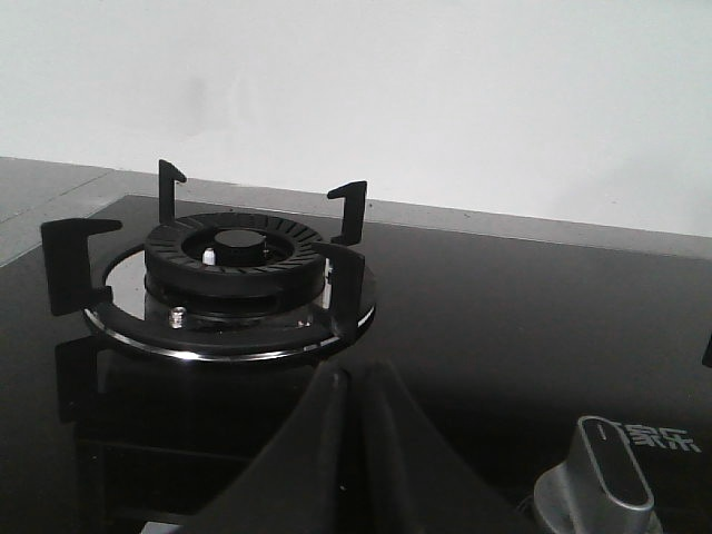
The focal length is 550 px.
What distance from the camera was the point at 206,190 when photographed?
0.58 m

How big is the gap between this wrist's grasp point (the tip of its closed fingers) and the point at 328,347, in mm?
184

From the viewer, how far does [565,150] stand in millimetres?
583

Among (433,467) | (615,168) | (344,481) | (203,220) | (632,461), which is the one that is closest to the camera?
(433,467)

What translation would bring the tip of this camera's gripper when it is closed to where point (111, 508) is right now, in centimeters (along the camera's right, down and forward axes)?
(-8.5, 5.9, 7.7)

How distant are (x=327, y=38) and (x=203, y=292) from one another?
35.1 centimetres

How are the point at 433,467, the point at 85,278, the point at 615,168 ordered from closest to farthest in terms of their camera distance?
the point at 433,467 → the point at 85,278 → the point at 615,168

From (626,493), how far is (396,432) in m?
0.12

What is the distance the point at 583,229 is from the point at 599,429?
42.1cm

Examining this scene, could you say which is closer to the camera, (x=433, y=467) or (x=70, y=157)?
(x=433, y=467)

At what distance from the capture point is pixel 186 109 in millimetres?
590

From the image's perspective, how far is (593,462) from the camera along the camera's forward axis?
183 millimetres

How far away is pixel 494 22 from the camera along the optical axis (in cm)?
54.3

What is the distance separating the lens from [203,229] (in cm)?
36.6

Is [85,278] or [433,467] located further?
[85,278]

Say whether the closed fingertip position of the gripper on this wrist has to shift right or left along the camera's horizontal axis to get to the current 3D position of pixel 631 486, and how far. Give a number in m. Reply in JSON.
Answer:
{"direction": "right", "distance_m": 0.086}

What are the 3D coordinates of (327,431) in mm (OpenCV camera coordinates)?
(-4, 28, 84)

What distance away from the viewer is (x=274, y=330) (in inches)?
11.66

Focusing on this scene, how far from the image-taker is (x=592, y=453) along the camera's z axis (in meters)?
0.19

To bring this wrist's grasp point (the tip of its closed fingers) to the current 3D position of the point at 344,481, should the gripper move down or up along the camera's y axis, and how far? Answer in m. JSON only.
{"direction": "down", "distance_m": 0.058}

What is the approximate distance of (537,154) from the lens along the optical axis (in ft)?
1.92

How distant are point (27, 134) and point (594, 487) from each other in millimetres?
646

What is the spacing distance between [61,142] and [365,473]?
550 mm

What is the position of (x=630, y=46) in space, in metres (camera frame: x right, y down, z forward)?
(0.268, -0.195, 0.543)

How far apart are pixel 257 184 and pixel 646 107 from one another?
415mm

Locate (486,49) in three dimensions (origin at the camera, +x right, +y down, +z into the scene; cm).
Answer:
(13.0, -19.5, 55.2)

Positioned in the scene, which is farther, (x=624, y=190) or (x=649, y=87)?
(x=624, y=190)
